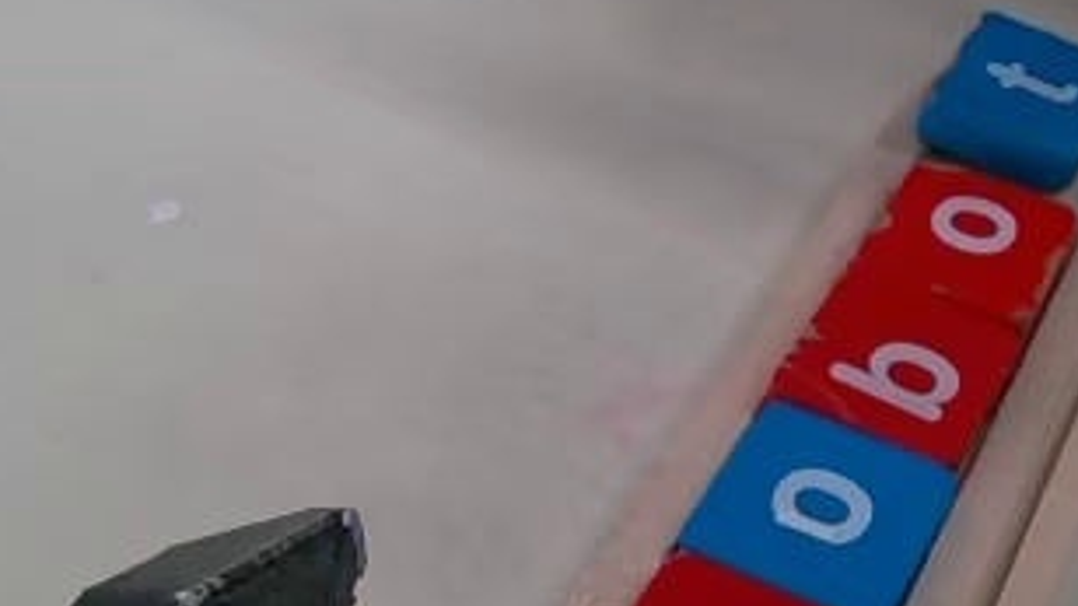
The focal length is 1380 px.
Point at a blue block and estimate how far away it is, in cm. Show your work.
Pixel: (827, 513)
Endpoints: (725, 466), (925, 559)
Apparent size = sqrt((925 - 725)**2 + (559 - 466)**2) = 221 px
Actual size ~ 3.2 cm
Distance from the camera = focal length * actual size / apparent size = 1380 * 3.2 / 221 = 20.0 cm
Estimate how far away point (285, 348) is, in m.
0.218
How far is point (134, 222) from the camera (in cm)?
23.3
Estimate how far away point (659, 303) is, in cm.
23.0
